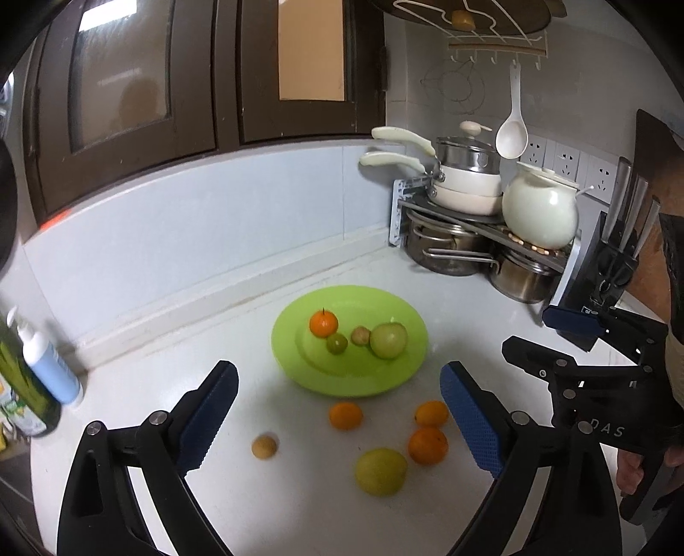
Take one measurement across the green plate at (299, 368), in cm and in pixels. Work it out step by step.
True size ≈ 21.7 cm
Edge pixels: (271, 341), (428, 341)
Size in the image = 428 − 271 = 157 px
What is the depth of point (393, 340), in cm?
31.9
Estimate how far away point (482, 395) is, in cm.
7.8
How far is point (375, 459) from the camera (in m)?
0.19
